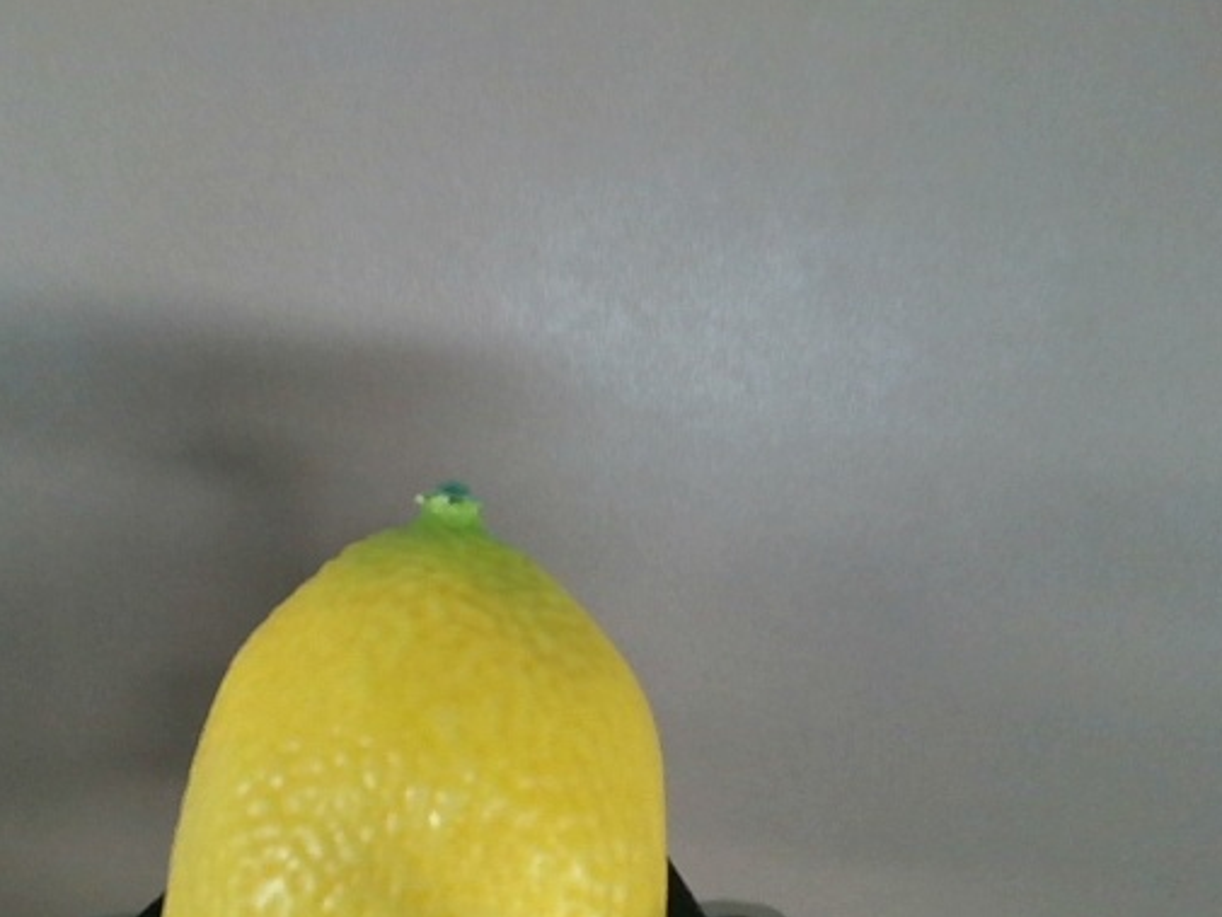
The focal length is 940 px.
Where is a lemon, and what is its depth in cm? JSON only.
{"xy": [419, 848], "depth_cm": 9.1}
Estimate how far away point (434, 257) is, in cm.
23.8
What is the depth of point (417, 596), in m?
0.11
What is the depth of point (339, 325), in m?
0.24
